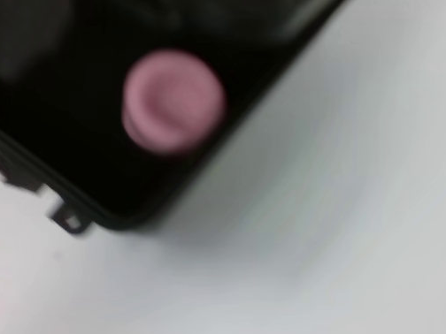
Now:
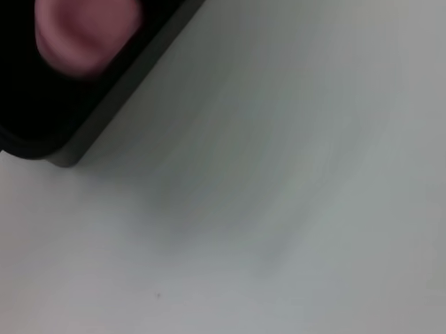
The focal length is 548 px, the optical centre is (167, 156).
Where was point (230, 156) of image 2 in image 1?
[304, 224]
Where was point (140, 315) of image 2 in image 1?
out of view
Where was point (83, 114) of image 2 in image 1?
[169, 190]
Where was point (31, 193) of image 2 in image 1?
[113, 259]
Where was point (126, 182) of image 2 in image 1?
[203, 249]
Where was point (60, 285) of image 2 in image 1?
out of view
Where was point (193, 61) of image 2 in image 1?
[265, 132]
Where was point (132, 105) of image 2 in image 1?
[207, 175]
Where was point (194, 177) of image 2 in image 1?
[268, 244]
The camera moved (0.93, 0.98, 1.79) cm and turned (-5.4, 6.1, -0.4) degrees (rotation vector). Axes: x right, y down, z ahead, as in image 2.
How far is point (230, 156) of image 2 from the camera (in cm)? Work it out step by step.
Match in image 1: (304, 224)
Lens distortion: small
Without the rotation = (304, 224) rotated by (5.4, -6.1, 0.4) degrees = (242, 172)
Disparity in y = 172 − 156 = 16 px
Pixels from centre = 172 − 156 = 16 px
Depth = (focal length × move down − pixels from centre × move ahead) / disparity = (548 × 0.98 − 16 × 1.79) / 16 = (537.04 − 28.64) / 16 = 508.4 / 16 = 31.8 cm
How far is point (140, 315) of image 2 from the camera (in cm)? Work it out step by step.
Match in image 1: out of view, so can't triangulate
Depth ≈ 31.7 cm
